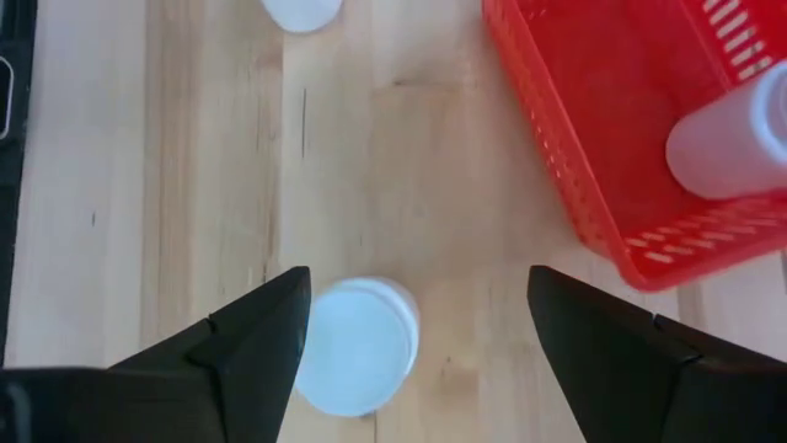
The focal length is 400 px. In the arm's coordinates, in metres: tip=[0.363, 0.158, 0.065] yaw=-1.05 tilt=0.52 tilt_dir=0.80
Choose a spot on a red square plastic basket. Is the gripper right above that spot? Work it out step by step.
Red square plastic basket: at (616, 63)
Where the gripper would land: (439, 283)
Gap right in the picture ≈ 0.084 m
Gap up in the picture ≈ 0.102 m
Picture right, in the arm's axes = (cos(yaw), sin(yaw)) = (cos(-1.05), sin(-1.05)) = (0.498, -0.867)
Picture up, in the arm's axes = (-sin(yaw), cos(yaw)) = (0.867, 0.498)
Move = gap right × picture right + gap up × picture up = 0.084 × (0.498, -0.867) + 0.102 × (0.867, 0.498) = (0.130, -0.022) m
Goal = tip + move = (0.363, 0.158) + (0.130, -0.022) = (0.493, 0.136) m
Distance to move = √(0.130² + (-0.022)²) = 0.132 m
Lined up (within 0.02 m)? 0.132 ≥ 0.02, so no
